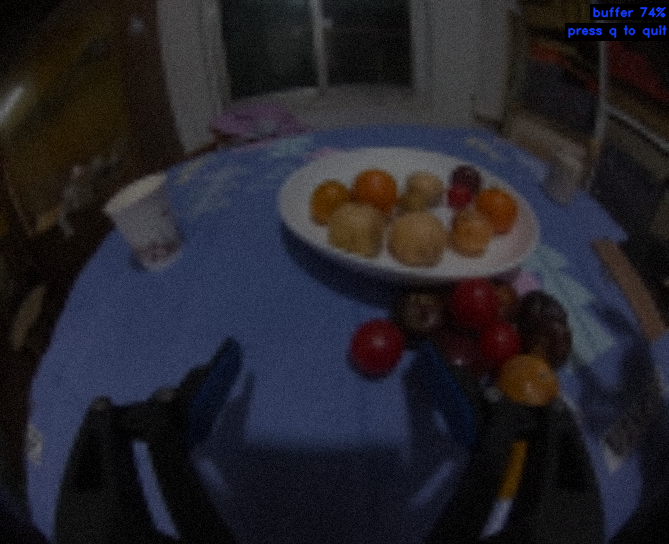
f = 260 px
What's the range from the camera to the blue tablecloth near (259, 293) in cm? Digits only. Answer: 19.2
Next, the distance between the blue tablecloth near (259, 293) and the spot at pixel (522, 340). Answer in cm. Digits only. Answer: 18.7
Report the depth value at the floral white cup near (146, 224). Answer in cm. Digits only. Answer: 18.5
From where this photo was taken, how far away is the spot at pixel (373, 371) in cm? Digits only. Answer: 12.9
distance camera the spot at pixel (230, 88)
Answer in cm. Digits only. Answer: 105.5
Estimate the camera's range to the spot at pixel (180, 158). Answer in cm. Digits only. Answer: 106.3
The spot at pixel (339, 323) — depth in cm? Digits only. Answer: 16.8
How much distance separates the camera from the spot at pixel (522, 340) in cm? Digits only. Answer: 12.3
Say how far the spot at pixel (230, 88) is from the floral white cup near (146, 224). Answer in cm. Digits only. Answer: 136.5
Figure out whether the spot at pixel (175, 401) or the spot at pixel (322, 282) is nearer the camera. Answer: spot at pixel (175, 401)
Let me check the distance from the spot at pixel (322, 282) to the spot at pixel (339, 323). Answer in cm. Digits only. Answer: 4.0
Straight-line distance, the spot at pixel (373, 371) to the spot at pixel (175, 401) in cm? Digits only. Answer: 9.7
